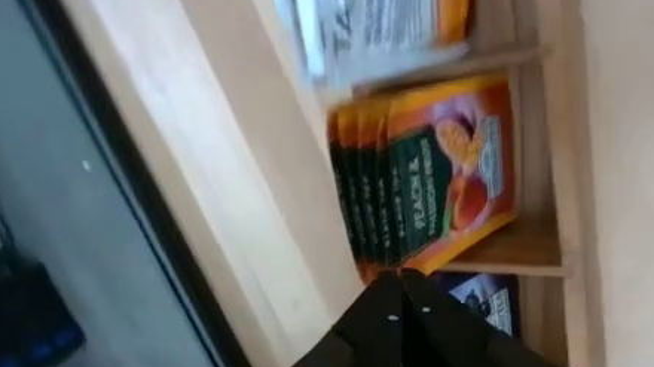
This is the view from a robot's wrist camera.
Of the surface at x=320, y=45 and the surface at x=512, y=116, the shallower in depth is the surface at x=320, y=45.
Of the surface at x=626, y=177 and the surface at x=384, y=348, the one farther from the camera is the surface at x=626, y=177.
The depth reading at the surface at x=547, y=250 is 0.189 m.
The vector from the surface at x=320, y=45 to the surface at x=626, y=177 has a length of 0.133 m.
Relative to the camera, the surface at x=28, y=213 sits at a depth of 2.325 m.
